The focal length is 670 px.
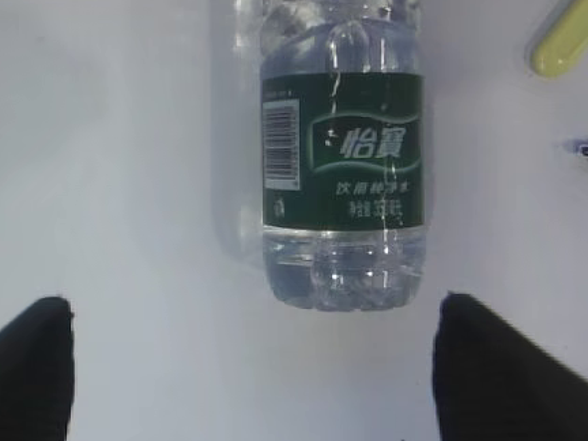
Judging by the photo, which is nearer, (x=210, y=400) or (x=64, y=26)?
(x=64, y=26)

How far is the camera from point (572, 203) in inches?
11.78

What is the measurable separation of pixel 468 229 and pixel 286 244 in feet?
0.316

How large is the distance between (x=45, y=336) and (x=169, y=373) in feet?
0.620

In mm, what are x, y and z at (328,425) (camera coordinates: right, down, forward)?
(14, 87, 297)

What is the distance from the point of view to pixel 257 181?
0.281 meters

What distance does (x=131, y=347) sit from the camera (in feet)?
0.926

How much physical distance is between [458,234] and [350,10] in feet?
0.379

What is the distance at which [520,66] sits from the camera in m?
0.289

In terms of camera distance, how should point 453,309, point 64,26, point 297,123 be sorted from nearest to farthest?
point 453,309 < point 297,123 < point 64,26

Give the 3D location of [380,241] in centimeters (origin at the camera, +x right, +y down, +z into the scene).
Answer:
(2.9, 0.7, 23.2)

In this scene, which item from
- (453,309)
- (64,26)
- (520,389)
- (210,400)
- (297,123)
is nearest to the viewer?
(520,389)

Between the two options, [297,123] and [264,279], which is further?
[264,279]

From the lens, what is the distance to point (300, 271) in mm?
235

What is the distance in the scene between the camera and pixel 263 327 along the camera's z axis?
28.9cm

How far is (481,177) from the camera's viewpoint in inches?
11.53

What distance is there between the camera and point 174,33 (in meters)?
0.269

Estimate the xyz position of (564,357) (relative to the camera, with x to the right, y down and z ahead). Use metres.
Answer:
(0.116, 0.058, 0.307)

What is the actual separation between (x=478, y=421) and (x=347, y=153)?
132 millimetres

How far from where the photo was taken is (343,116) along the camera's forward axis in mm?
225

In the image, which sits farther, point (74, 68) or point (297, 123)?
point (74, 68)

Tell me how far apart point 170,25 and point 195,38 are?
0.038ft
